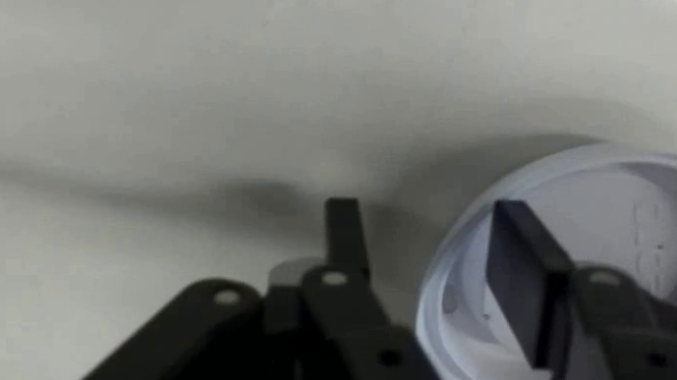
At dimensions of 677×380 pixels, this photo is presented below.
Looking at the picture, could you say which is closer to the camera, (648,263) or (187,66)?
(187,66)

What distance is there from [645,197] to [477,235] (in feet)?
0.129

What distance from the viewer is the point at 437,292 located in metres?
0.168

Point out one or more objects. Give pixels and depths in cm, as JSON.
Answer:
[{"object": "round white lid", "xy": [651, 223], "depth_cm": 17.3}]

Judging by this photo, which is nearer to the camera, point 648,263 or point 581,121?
point 581,121

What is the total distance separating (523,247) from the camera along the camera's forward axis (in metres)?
0.148

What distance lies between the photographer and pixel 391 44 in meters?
0.142

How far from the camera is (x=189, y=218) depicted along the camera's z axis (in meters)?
0.163

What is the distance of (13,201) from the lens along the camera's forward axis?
157 mm

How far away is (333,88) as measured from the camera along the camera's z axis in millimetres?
147

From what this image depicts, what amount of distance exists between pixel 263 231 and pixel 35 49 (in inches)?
2.47

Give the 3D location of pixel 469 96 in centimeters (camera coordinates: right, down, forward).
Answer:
(2.7, -1.9, 15.0)

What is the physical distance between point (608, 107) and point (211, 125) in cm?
8.3

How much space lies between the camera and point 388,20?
0.139 metres

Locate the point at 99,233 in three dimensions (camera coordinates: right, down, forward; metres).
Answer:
(-0.055, 0.010, 0.163)

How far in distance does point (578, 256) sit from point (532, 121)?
0.041m

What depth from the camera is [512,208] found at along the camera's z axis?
0.159 m
